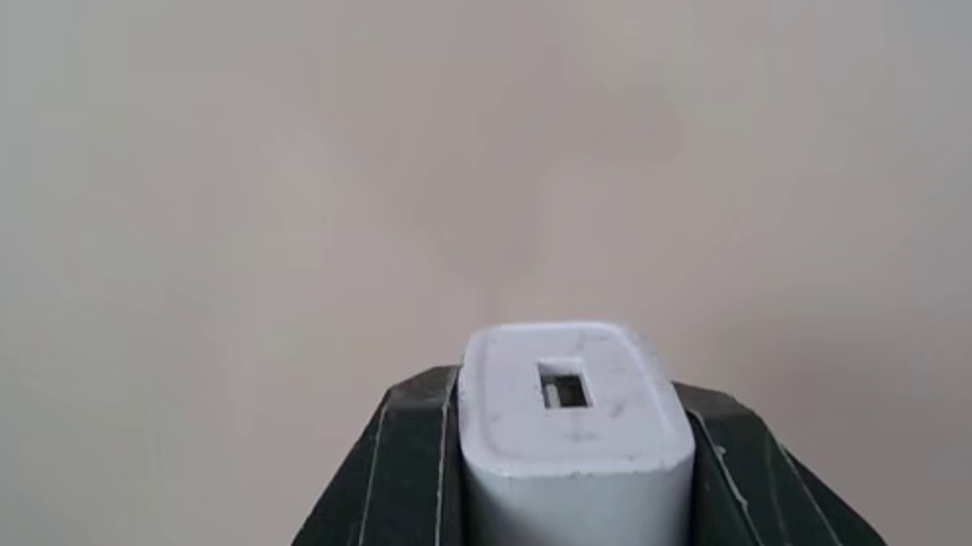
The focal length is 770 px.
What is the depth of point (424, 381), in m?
0.091
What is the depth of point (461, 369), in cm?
9.1
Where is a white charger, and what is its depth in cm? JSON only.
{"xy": [570, 478], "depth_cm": 6.9}
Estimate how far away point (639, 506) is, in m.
0.070
